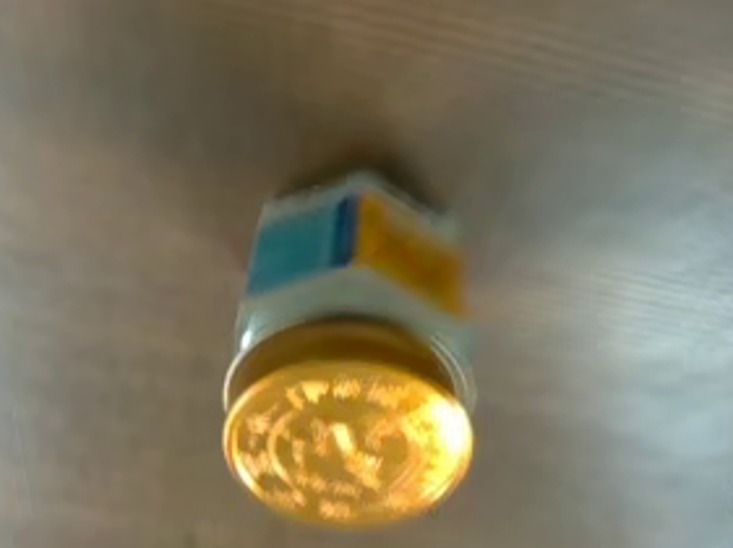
the gold-lidded jar camera range: 13 cm.
the gold-lidded jar width: 4 cm.
the gold-lidded jar span: 6 cm.
